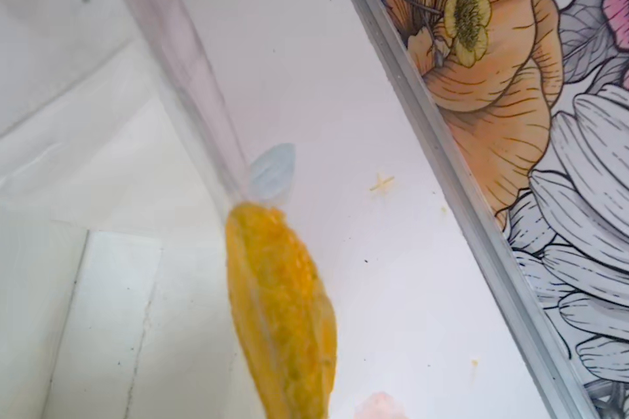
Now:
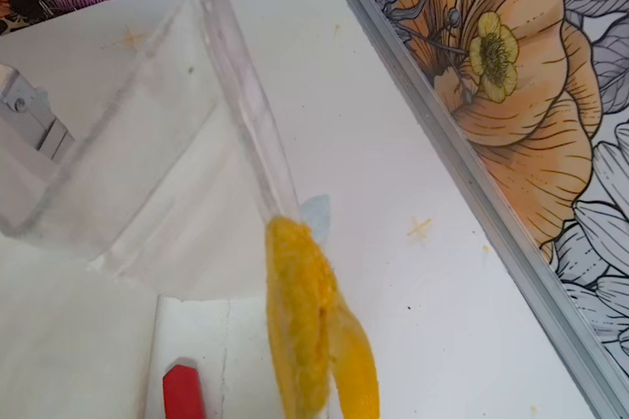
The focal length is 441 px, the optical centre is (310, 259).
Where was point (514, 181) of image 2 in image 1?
[476, 148]
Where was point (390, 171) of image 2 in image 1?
[357, 126]
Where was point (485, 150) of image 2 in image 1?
[451, 115]
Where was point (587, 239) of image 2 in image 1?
[538, 208]
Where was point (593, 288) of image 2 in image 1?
[540, 256]
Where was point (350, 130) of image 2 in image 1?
[320, 81]
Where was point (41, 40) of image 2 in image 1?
out of view
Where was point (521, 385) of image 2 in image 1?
[465, 340]
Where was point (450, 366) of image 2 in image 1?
[400, 319]
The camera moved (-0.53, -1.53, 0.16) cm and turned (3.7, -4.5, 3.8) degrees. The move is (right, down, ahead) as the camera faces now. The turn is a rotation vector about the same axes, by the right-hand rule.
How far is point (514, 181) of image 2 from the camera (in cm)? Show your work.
Match in image 1: (476, 148)
Lens distortion: small, but non-square pixels can throw off triangulation
Estimated depth ≈ 41.1 cm
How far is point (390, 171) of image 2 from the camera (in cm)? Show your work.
Match in image 1: (357, 126)
Lens distortion: small, but non-square pixels can throw off triangulation
Estimated depth ≈ 38.5 cm
